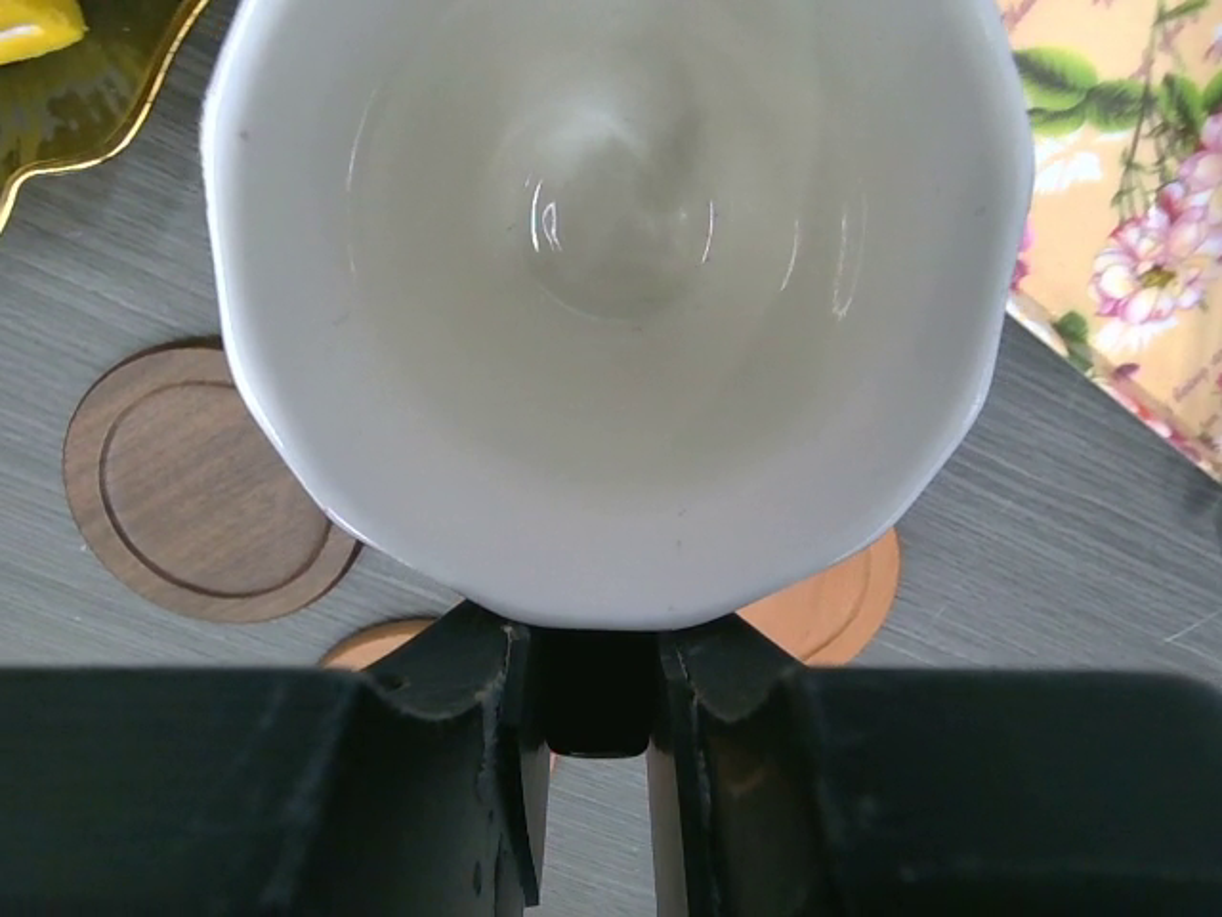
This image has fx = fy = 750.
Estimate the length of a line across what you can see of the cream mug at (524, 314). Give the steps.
Real size ≈ 8.1 cm
Edge pixels: (222, 314), (1001, 314)
Apparent size = 1001 - 222 = 779 px
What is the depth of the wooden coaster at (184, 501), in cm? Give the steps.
Real size ≈ 8.6 cm
Edge pixels: (105, 377), (274, 615)
Apparent size = sqrt((274 - 105)^2 + (615 - 377)^2) = 292 px
Depth = focal length * real size / apparent size = 750 * 8.6 / 292 = 22.1 cm
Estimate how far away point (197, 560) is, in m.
0.230
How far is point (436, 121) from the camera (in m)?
0.088
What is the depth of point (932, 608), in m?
0.254
